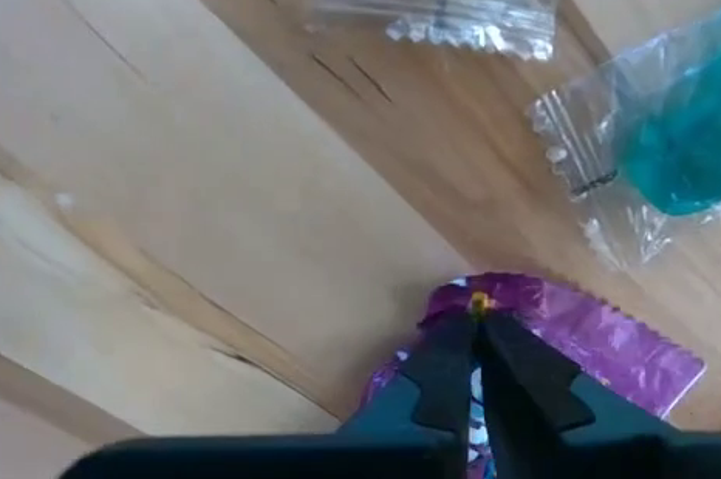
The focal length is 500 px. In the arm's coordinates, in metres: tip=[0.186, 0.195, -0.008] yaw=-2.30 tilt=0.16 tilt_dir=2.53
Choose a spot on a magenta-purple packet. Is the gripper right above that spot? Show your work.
Magenta-purple packet: pixel (608, 354)
Spot straight below the gripper: (479, 323)
Offset right in the picture ≈ 0.027 m
Offset up in the picture ≈ -0.004 m
Picture right, in the arm's axes = (cos(yaw), sin(yaw)) = (cos(-2.30), sin(-2.30)) = (-0.666, -0.746)
Picture up, in the arm's axes = (-sin(yaw), cos(yaw)) = (0.746, -0.666)
Move = offset right × picture right + offset up × picture up = 0.027 × (-0.666, -0.746) + (-0.004) × (0.746, -0.666) = (-0.021, -0.017) m
Target = tip + move = (0.186, 0.195) + (-0.021, -0.017) = (0.165, 0.178) m
Length of the move = √((-0.021)² + (-0.017)²) = 0.027 m
Lined up (within 0.02 m)? 0.027 ≥ 0.02, so no
